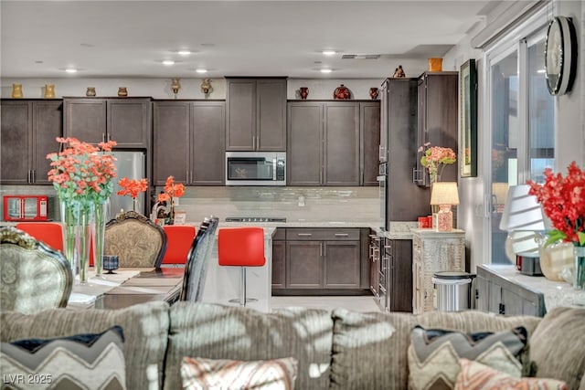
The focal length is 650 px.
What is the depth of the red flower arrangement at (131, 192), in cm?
507.4
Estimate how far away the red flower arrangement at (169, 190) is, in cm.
655.1
